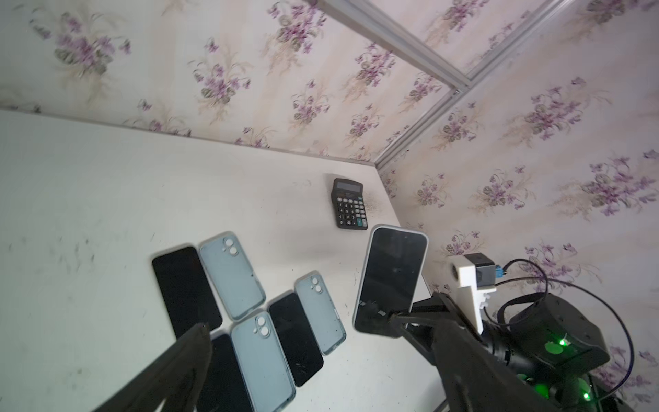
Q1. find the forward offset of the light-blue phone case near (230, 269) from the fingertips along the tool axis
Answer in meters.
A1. 0.294

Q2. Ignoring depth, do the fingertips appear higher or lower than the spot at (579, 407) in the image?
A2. higher

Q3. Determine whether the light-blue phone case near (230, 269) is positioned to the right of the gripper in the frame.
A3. no

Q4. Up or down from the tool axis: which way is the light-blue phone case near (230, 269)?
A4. down

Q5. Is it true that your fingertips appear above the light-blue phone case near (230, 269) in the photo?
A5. no

